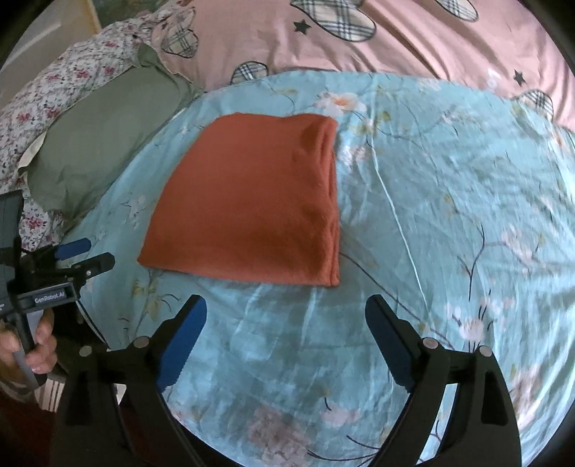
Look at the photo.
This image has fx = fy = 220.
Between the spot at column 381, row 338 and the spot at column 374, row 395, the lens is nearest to the spot at column 381, row 338.
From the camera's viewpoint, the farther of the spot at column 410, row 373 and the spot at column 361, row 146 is the spot at column 361, row 146.
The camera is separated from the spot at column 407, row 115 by 309 mm.
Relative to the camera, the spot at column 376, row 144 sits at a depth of 310 mm.
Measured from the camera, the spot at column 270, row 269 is 189 mm away.
